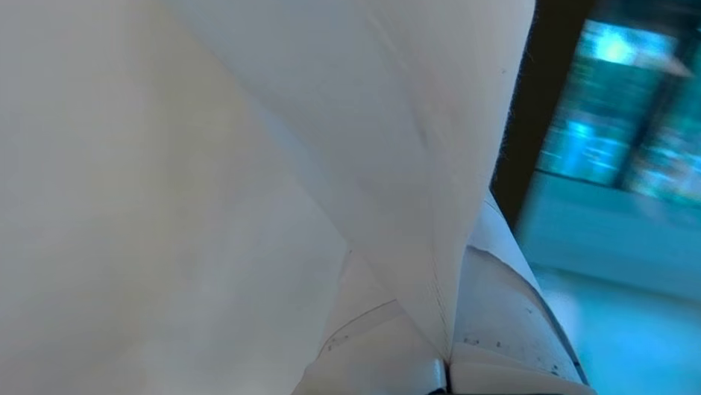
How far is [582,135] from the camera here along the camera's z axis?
2139mm

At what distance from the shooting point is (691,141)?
6.563 ft

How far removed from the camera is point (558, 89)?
0.334 m

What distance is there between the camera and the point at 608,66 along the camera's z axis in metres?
1.924

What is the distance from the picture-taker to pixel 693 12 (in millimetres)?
1727

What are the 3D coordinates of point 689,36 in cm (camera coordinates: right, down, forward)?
(131.6, -62.5, 177.4)

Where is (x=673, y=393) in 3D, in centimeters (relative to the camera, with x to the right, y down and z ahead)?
(117.9, 71.8, 170.0)

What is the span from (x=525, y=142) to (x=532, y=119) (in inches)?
0.77

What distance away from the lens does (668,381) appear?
1.737 meters

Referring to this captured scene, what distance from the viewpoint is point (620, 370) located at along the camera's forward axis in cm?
177.8

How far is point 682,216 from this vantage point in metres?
2.209

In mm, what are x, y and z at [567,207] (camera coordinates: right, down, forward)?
(1029, 52, 2235)

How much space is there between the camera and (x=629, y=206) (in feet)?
7.413
